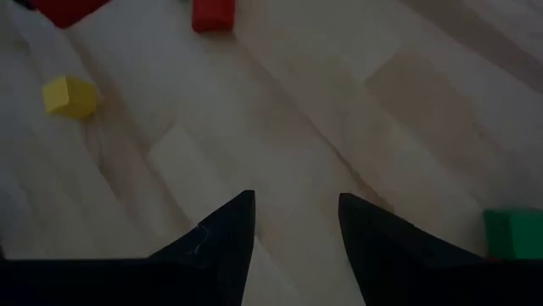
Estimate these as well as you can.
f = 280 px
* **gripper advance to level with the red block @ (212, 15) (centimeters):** 17
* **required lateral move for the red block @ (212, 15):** left
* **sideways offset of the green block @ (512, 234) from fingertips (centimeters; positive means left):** -12
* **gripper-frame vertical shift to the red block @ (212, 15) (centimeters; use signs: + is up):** 8
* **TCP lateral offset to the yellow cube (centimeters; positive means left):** 20
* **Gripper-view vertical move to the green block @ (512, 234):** down
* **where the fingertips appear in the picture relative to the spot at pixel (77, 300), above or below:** above
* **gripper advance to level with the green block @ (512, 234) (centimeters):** 3
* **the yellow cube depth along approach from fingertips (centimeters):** 16
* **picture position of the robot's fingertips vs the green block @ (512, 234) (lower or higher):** higher
